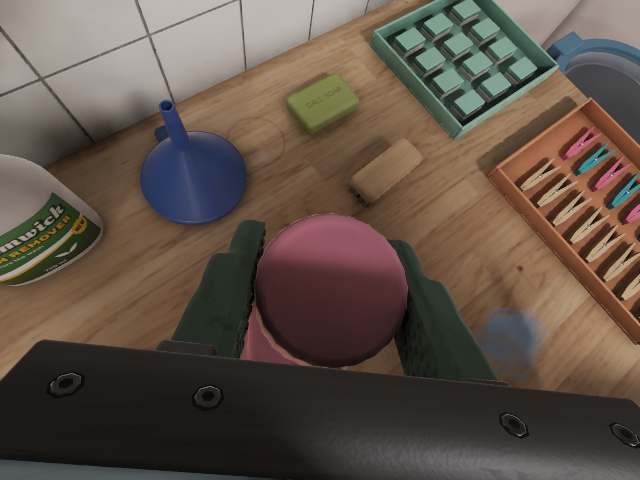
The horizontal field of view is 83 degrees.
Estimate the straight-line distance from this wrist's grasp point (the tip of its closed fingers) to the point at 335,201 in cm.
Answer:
27.7

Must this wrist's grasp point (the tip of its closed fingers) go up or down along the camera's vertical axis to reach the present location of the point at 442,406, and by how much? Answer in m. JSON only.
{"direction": "down", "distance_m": 0.024}

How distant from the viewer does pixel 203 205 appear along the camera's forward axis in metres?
0.379

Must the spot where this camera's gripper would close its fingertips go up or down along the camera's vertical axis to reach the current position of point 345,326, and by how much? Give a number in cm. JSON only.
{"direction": "down", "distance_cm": 2.1}

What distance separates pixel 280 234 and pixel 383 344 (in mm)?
46

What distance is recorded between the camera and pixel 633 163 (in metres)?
0.497

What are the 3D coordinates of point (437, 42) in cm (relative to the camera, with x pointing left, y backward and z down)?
(-16.8, -51.8, -28.3)

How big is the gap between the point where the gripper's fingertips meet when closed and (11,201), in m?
0.248

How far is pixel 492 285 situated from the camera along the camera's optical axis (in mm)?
419

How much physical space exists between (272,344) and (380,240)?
51 mm

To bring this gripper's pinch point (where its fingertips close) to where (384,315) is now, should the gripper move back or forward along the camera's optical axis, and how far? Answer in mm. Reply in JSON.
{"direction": "back", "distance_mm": 41}

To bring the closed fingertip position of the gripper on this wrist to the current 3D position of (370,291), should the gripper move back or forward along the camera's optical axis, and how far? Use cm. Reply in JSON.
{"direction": "back", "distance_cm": 4.0}

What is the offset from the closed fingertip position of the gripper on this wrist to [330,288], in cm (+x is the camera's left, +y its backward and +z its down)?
(-0.2, 4.1, 1.0)

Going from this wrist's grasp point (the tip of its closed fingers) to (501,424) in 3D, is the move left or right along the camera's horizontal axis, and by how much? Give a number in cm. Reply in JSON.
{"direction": "right", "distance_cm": 2.9}

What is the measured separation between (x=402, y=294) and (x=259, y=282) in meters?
0.045

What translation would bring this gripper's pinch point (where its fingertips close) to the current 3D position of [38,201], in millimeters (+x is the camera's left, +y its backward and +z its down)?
(215, -123, -34)

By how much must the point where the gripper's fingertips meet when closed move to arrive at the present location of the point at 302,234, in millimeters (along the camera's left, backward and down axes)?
(7, 37, -6)

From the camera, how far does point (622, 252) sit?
44.7 cm

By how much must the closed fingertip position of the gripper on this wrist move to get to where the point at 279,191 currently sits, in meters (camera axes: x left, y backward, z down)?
(0.048, -0.267, -0.061)

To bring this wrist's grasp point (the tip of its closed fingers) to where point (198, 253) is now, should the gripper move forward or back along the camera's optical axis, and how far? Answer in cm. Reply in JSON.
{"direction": "forward", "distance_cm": 23.2}
